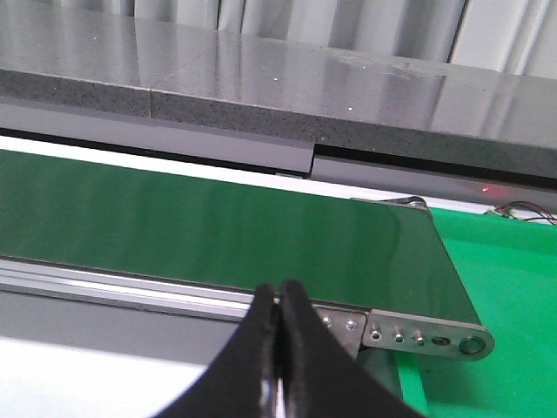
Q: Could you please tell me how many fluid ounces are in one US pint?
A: There are 16 US fluid ounces in one US pint.
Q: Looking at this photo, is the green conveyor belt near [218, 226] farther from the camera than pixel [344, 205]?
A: nope
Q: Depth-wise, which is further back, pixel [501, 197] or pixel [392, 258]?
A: Pixel [501, 197] sits farther back.
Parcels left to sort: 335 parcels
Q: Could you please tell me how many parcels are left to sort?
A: 335 parcels
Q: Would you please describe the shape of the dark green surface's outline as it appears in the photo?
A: Long, roughly rectangular
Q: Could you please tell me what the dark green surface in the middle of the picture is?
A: A conveyor belt
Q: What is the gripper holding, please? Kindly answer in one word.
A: Nothing
